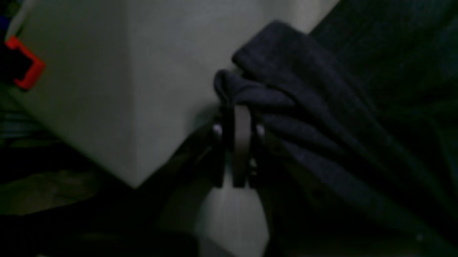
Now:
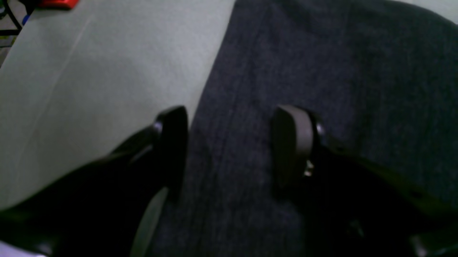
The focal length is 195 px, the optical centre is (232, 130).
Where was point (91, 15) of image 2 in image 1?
out of view
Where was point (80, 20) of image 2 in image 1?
out of view
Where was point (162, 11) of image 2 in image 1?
out of view
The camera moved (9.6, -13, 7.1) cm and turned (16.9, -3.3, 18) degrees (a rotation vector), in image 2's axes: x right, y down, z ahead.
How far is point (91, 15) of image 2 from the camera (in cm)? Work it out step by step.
Same point in image 1: out of view, so can't triangulate
Estimated depth ≈ 18.4 cm
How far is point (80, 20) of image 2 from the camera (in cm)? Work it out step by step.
Same point in image 1: out of view, so can't triangulate
Estimated depth ≈ 18.5 cm
